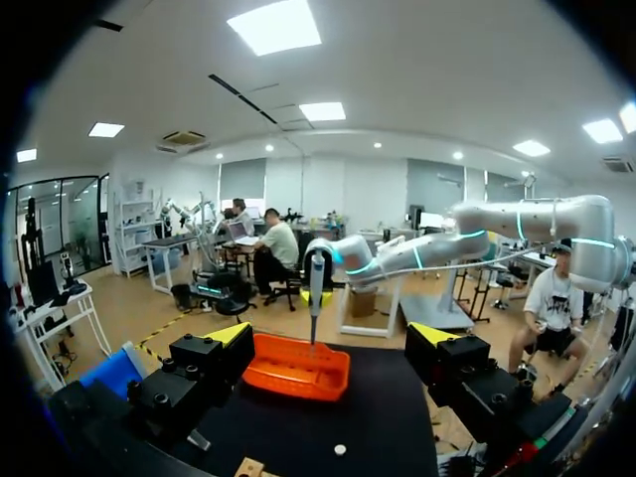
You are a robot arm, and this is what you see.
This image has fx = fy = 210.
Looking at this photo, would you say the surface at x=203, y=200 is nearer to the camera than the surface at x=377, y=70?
No
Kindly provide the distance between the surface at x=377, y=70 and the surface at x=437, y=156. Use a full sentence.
The distance of the surface at x=377, y=70 from the surface at x=437, y=156 is about 3.40 meters.
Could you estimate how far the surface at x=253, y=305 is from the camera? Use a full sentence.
The z-distance from the camera to the surface at x=253, y=305 is 2.40 meters.
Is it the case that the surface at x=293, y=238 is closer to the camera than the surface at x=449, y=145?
Yes
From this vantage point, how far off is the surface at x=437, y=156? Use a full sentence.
The camera sees the surface at x=437, y=156 at a depth of 4.14 meters.
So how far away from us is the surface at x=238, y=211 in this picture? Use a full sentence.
From the viewpoint of this photo, the surface at x=238, y=211 is 2.88 meters away.
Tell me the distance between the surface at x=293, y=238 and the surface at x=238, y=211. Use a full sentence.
The distance of the surface at x=293, y=238 from the surface at x=238, y=211 is about 1.08 meters.
